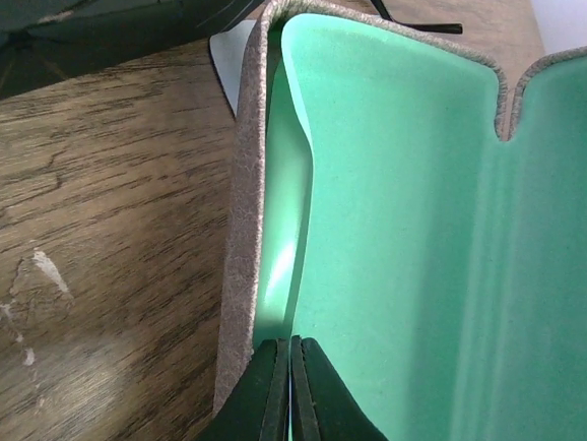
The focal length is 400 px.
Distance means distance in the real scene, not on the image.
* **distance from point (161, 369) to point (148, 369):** 0.3 cm
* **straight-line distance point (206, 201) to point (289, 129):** 4.2 cm
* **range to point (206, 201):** 11.7 cm
